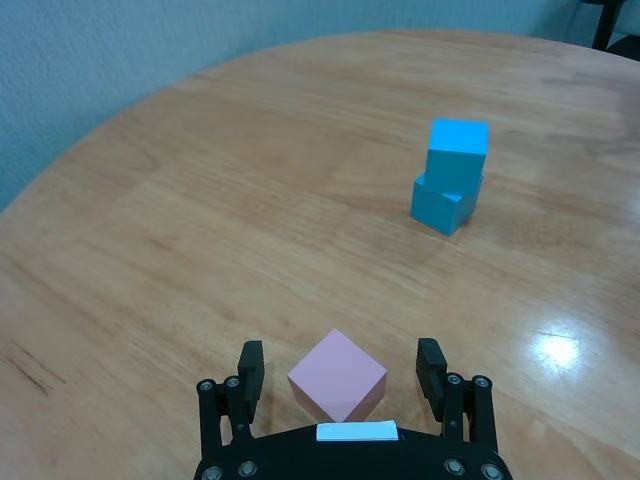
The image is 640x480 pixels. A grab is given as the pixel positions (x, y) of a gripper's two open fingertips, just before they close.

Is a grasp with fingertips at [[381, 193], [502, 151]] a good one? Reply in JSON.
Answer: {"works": true}

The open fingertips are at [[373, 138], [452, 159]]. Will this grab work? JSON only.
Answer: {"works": false, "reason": "finger_hits_object"}

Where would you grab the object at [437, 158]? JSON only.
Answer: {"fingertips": [[401, 170], [497, 184]]}

